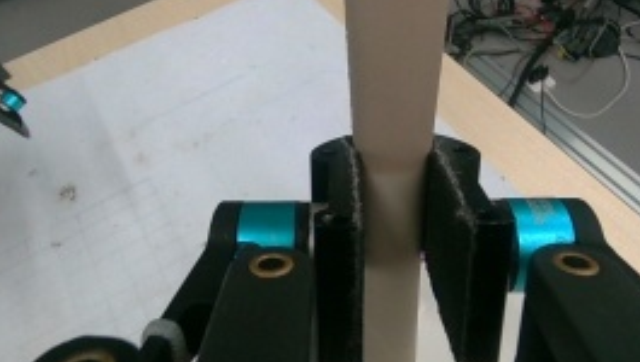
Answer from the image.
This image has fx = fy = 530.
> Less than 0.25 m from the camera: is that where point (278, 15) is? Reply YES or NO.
NO
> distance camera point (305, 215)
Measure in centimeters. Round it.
Around 9 cm.
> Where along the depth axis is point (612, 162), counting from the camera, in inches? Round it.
The camera is 47 in from point (612, 162).
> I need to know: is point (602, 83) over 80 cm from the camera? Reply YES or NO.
YES
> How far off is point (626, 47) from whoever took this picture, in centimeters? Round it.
Roughly 141 cm.
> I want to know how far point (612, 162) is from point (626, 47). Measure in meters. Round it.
I get 0.42 m.
